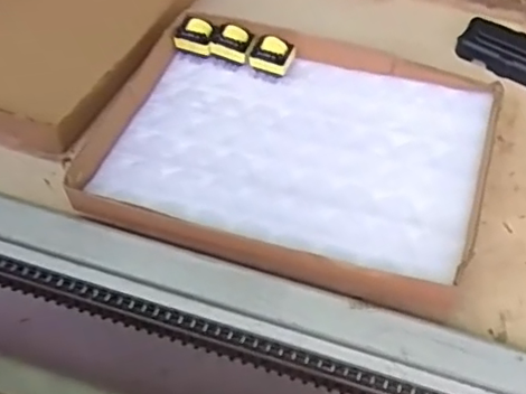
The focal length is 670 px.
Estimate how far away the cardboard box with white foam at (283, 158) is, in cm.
56.2
